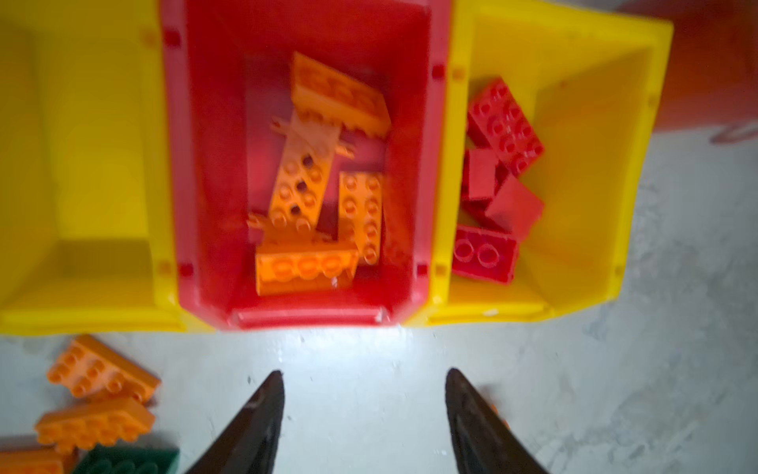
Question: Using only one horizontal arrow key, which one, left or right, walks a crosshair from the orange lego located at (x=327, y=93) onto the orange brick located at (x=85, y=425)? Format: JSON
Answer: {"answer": "left"}

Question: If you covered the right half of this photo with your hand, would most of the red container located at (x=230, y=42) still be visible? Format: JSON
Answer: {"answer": "yes"}

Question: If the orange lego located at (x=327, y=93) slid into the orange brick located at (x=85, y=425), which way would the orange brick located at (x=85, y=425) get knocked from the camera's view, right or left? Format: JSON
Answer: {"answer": "left"}

